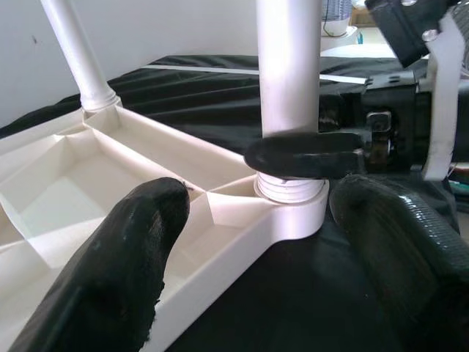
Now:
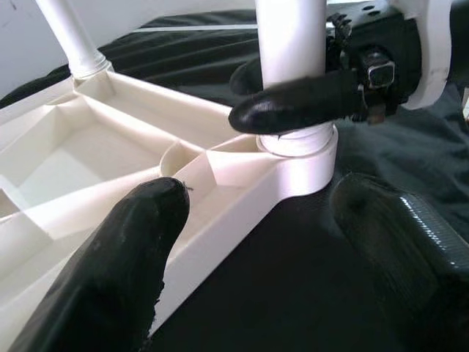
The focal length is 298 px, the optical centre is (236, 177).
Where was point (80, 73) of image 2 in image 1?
[90, 106]
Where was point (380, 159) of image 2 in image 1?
hidden
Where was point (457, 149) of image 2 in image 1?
[439, 204]
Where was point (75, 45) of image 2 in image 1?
[89, 81]
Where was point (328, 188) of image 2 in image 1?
[318, 235]
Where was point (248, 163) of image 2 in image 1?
[245, 206]
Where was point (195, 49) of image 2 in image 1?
[200, 90]
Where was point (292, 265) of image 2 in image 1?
[281, 307]
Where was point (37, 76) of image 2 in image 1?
[46, 104]
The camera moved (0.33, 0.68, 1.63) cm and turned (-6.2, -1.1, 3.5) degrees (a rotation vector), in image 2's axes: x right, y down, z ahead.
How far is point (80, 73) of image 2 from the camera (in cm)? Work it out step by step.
Same point in image 1: (90, 106)
Lens distortion: small
Corrected for the turn = (90, 106) rotated by (6.2, 1.1, -3.5) degrees = (88, 81)
Disparity in x = 88 − 80 = 8 px, too small to triangulate
Estimated depth ≈ 40.1 cm
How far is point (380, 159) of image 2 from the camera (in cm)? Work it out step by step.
Same point in image 1: hidden, so can't triangulate
Estimated depth ≈ 23.7 cm
